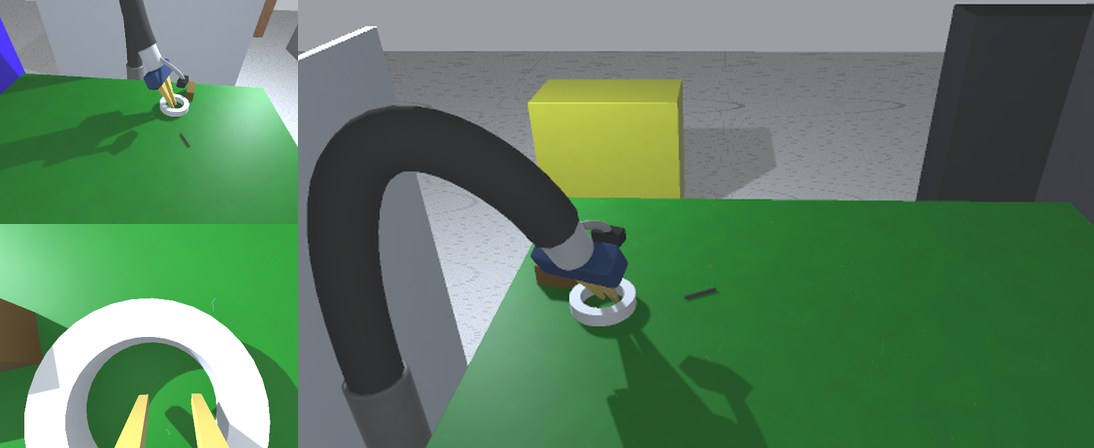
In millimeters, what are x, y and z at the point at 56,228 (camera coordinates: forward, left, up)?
(136, 58, 68)

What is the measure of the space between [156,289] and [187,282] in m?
0.020

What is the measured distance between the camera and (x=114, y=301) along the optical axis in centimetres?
12.6

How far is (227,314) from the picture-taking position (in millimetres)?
118

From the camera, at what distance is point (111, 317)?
0.099 m

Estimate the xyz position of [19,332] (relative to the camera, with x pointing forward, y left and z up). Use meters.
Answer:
(0.111, 0.066, 0.001)

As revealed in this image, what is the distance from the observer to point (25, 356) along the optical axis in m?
0.110

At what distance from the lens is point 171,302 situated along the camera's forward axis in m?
0.097

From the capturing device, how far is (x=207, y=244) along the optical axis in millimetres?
125

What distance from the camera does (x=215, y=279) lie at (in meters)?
0.122

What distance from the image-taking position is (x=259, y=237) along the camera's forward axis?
0.123 m

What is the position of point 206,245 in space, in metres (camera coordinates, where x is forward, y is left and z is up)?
(0.125, -0.037, 0.056)

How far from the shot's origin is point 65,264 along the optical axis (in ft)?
0.433
